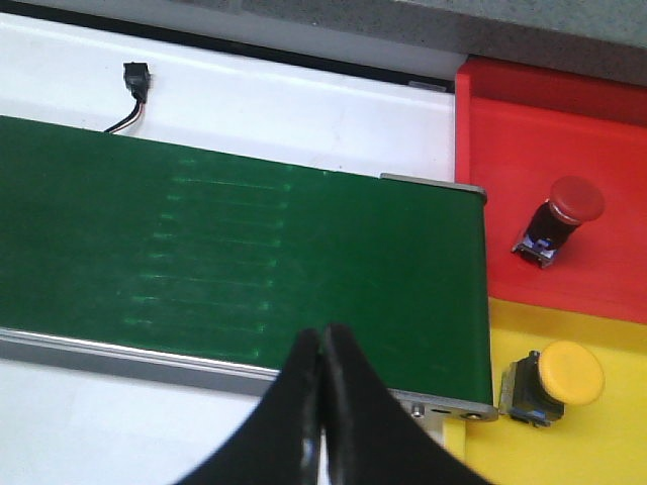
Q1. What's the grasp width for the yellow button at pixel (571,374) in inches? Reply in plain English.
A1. A grasp on the yellow button at pixel (571,374) requires a jaw opening of about 1.4 in.

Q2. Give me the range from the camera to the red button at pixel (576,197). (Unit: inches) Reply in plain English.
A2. From the viewpoint of this photo, the red button at pixel (576,197) is 14.1 in away.

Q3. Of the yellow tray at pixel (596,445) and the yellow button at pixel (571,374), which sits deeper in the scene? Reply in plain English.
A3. Measured from the camera, the farther of the yellow tray at pixel (596,445) and the yellow button at pixel (571,374) is the yellow tray.

